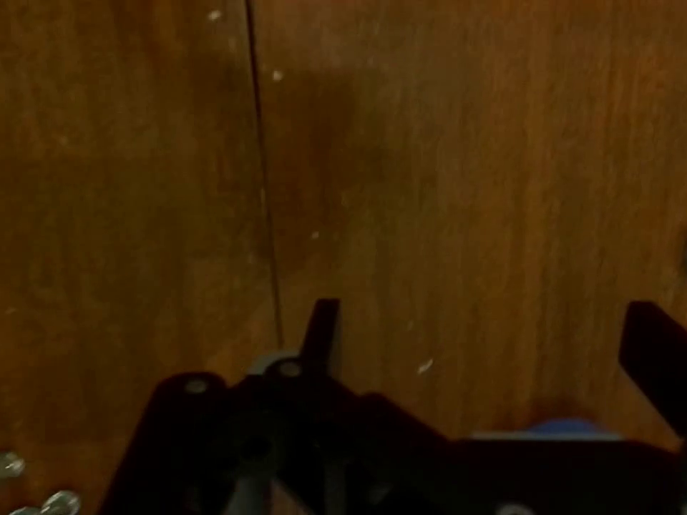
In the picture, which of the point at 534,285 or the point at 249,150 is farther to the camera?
the point at 534,285

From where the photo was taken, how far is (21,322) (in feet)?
0.985

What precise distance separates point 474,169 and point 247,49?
0.137 metres

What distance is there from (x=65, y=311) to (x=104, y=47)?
142mm

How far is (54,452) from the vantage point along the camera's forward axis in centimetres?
32.6

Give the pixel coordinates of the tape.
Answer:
[566, 426]

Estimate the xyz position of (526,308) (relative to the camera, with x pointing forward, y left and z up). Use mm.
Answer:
(327, -117, -33)

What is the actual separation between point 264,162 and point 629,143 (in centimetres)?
21.3

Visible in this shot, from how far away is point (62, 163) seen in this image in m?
0.275

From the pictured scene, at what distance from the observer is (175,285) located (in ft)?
0.985

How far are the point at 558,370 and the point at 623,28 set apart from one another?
0.213m

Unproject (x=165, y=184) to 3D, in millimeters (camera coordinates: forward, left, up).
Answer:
(282, 92, 38)

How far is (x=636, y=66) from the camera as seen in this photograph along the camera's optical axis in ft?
0.946

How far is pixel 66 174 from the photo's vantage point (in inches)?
10.89

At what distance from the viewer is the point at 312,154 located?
0.284 m

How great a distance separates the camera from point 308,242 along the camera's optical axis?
299 mm
